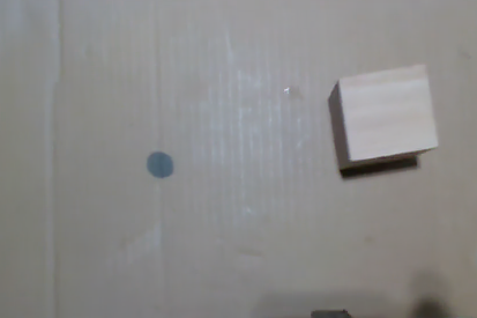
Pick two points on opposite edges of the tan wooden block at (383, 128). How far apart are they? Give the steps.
Actual span ≈ 6.1 cm
Endpoints: (375, 73), (389, 160)
Span in the image = √((389 - 375)² + (160 - 73)²) = 88 px
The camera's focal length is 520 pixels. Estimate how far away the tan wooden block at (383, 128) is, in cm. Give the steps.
Distance from the camera = focal length · actual span / span in the image = 520 · 6.1 / 88 = 36.0 cm
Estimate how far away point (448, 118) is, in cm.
42.1
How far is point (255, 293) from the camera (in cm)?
42.0
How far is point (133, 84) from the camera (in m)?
0.429
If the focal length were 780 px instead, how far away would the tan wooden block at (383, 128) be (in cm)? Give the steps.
Distance from the camera = focal length · actual span / span in the image = 780 · 6.1 / 88 = 54.1 cm
